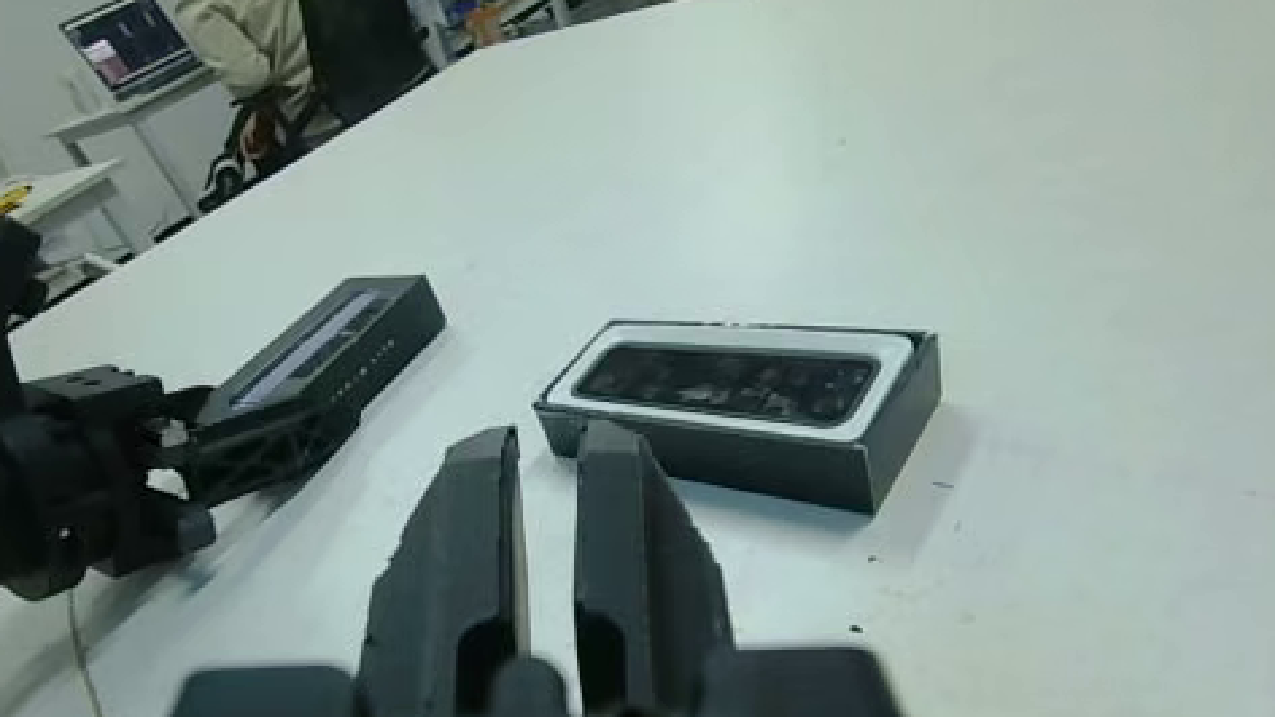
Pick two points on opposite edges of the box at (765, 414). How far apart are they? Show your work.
Physical span ≈ 10.9 cm
Edges: (535, 402), (925, 423)
Span in the image = sqrt((925 - 535)^2 + (423 - 402)^2) = 391 px
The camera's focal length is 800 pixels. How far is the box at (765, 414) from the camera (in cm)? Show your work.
Depth = focal length * physical span / span in the image = 800 * 10.9 / 391 = 22.3 cm
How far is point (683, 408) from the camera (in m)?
0.219
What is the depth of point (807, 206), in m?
0.335
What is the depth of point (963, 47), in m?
0.410
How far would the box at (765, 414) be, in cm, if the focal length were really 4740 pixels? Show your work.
Depth = focal length * physical span / span in the image = 4740 * 10.9 / 391 = 132.1 cm
